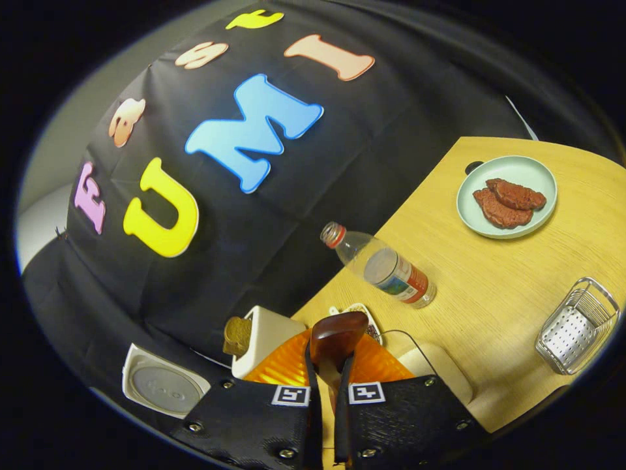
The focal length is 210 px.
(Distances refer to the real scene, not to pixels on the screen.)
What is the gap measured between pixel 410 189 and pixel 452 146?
24.2 centimetres

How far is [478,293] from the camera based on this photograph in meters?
0.226

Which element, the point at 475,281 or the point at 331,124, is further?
the point at 331,124

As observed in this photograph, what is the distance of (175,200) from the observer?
1.800 feet

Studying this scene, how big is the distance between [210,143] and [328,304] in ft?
2.031

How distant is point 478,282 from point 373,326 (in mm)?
215

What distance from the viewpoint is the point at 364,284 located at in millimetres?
472

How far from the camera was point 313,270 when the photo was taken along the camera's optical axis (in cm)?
65.4

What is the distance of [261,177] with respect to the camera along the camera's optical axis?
1.822 ft

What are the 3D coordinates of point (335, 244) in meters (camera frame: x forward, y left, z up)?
(0.257, -0.028, -0.013)

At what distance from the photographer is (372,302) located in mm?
411

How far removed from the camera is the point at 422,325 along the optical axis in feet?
0.907

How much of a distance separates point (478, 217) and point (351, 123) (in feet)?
1.424

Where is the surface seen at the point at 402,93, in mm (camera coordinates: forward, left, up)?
(458, -264, 500)

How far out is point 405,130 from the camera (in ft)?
1.669

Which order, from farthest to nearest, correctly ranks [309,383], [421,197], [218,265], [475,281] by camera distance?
[218,265], [421,197], [475,281], [309,383]

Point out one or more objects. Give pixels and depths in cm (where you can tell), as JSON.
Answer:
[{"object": "plastic bottle", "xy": [385, 266], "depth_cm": 25.5}, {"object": "wire chopstick holder", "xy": [576, 325]}, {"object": "wooden spoon", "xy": [337, 334], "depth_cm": 8.4}, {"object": "wooden table", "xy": [495, 274], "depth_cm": 21.7}]

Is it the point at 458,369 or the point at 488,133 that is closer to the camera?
the point at 458,369
